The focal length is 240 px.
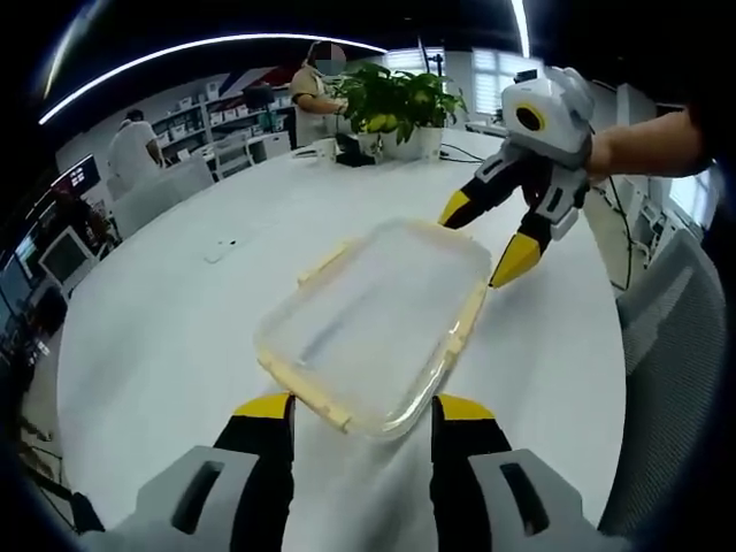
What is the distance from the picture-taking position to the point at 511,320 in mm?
211

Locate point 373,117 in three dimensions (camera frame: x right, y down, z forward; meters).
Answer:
(0.026, -0.444, 0.541)

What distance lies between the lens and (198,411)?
15.9 cm

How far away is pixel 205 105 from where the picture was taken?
332.6 centimetres

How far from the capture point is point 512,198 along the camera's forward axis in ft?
1.440

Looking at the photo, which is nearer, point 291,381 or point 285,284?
point 291,381

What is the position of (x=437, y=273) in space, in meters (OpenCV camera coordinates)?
(0.061, -0.009, 0.194)

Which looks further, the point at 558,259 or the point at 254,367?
the point at 558,259

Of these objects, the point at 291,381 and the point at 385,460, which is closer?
the point at 291,381

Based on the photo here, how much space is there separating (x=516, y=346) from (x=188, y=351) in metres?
0.335

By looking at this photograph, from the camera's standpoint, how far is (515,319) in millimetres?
211

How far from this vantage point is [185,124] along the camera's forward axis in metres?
3.246

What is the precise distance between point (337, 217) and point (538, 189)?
30.2cm

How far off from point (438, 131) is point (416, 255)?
58.3cm

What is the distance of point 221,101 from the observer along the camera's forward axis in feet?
11.760

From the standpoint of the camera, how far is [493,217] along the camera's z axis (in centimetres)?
36.9

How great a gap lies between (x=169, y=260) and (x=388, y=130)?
2.016ft

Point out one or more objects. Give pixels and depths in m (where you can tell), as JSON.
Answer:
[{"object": "grey mesh chair", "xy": [673, 334]}, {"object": "white table", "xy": [161, 345], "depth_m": 0.212}, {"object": "clear plastic container", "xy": [373, 323]}]
